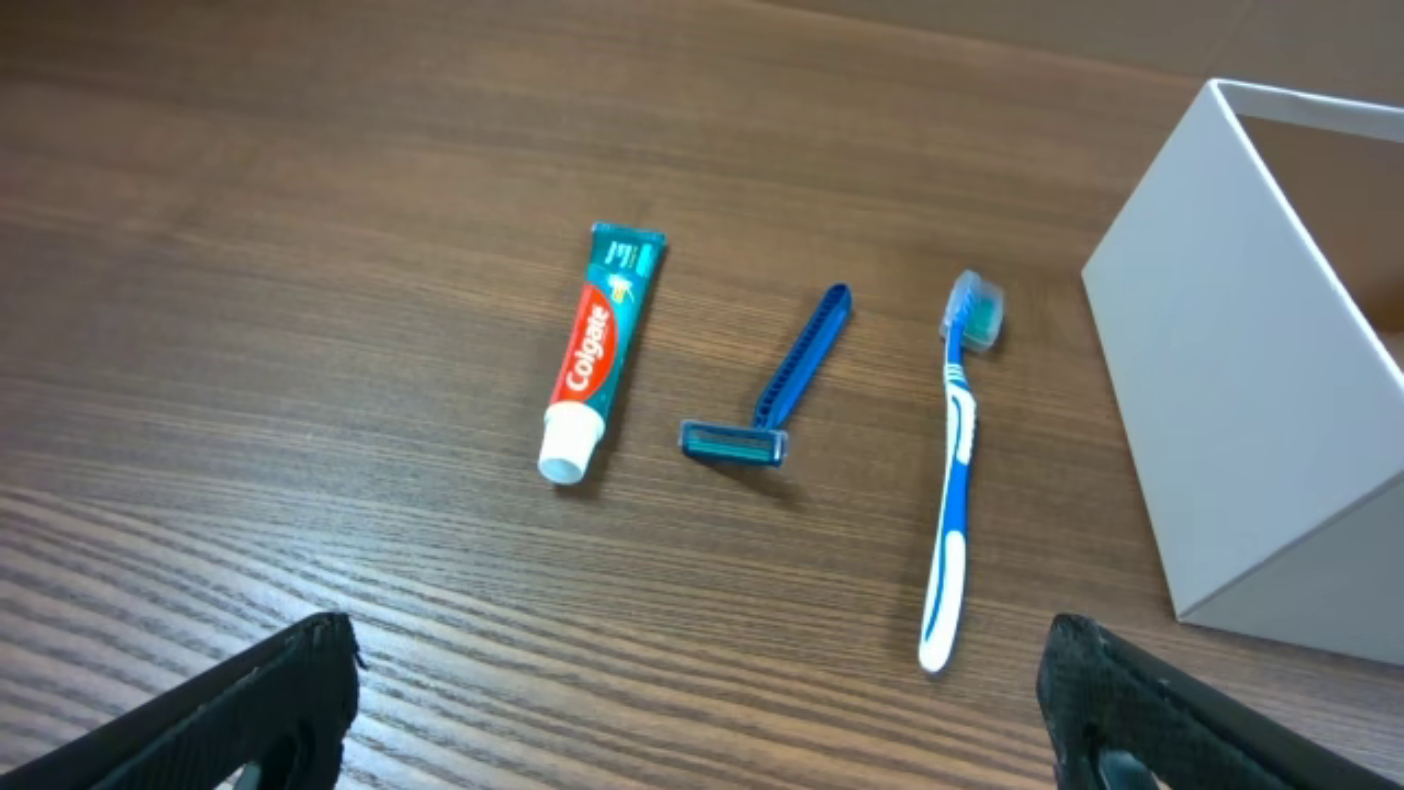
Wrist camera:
Measured across, the toothpaste tube comes to 2.2 centimeters.
Of the blue razor located at (753, 446) and the toothpaste tube, the one sitting further away is the toothpaste tube.
In this image, the depth of the blue toothbrush located at (972, 319) is roughly 31.4 centimeters.
